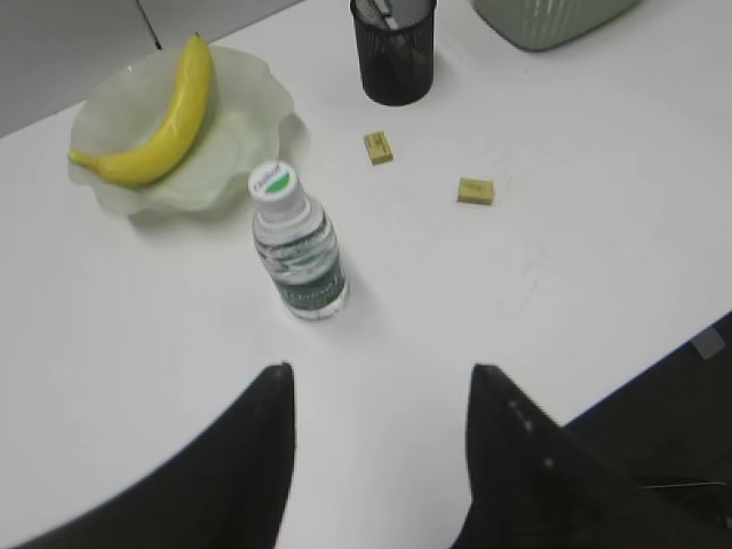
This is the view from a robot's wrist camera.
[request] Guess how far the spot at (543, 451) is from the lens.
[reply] Approximately 8.3 centimeters.
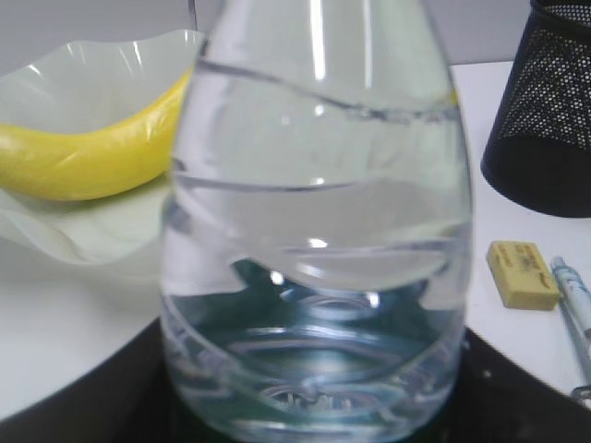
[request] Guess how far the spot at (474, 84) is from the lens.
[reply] Approximately 39.5 centimeters.
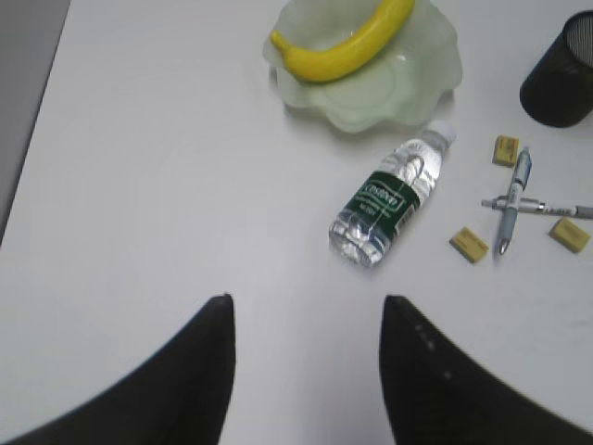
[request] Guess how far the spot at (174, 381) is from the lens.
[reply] Approximately 7.8 centimeters.
